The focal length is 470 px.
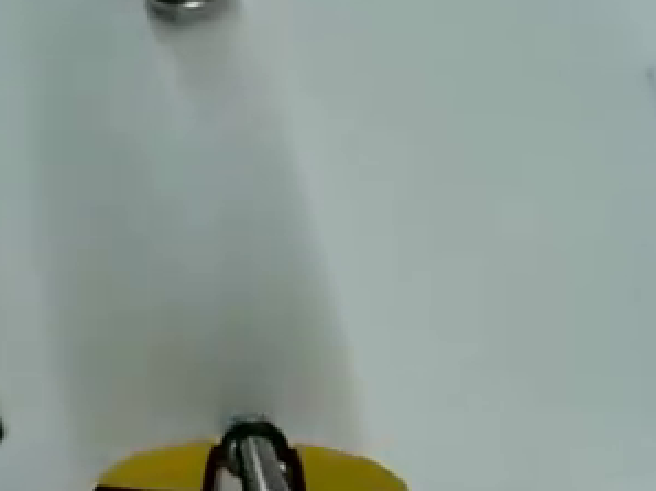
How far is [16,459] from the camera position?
0.112 metres

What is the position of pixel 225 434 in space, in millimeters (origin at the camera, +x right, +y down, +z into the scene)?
(-28, 55, 125)

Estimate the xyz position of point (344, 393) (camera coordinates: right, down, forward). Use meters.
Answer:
(0.006, 0.045, 0.140)

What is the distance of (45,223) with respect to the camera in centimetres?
12.8

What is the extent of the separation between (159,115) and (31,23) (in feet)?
0.235

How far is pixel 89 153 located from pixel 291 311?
8.3 cm

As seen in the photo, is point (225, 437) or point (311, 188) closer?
point (225, 437)

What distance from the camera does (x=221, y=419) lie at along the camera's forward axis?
0.426 ft

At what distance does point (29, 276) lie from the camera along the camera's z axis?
124mm

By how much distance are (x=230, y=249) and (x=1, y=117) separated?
0.096 meters

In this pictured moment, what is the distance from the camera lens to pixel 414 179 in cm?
15.9

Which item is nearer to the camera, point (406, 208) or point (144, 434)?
point (144, 434)

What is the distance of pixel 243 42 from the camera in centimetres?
15.5

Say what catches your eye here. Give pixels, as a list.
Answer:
- small bolt (265, 478)

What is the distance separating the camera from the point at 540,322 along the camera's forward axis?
0.160m

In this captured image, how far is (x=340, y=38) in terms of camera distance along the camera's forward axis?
0.164 m

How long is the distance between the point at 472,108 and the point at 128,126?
0.126m
